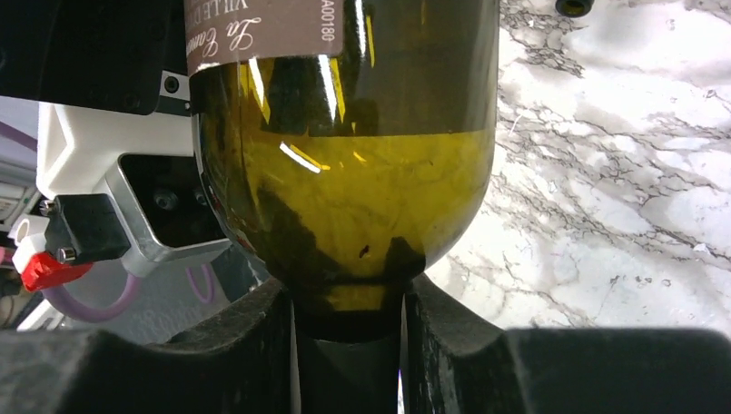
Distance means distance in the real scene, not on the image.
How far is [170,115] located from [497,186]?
0.335 metres

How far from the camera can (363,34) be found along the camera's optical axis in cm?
7.5

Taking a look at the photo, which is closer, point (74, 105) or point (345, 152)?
point (345, 152)

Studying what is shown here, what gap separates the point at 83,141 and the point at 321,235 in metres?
0.092

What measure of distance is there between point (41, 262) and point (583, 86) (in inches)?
17.12

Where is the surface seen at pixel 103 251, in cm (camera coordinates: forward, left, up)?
(12.8, 8.5, -1.4)

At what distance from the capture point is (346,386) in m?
0.102

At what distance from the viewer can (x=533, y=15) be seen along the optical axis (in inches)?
17.07

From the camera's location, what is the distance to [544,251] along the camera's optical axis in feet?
1.204

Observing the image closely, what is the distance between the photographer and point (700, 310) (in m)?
0.298

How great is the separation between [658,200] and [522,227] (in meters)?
0.113

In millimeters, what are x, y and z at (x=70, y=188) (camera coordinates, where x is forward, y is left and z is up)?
(132, 99, 6)

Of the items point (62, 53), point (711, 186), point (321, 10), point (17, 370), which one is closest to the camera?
point (17, 370)

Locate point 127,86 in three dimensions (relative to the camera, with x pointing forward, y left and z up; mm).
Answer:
(117, 71, 36)

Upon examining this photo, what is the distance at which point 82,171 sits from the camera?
0.129 metres

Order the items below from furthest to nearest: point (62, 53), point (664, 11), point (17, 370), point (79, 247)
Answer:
point (664, 11)
point (79, 247)
point (62, 53)
point (17, 370)

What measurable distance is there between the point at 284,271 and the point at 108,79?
3.04 inches

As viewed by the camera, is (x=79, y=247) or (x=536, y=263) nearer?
(x=79, y=247)

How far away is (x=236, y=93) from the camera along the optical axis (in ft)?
0.266

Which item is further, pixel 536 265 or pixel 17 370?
pixel 536 265

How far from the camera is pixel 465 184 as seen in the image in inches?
3.60

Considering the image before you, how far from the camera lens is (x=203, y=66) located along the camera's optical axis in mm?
85

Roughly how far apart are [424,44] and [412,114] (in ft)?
0.046
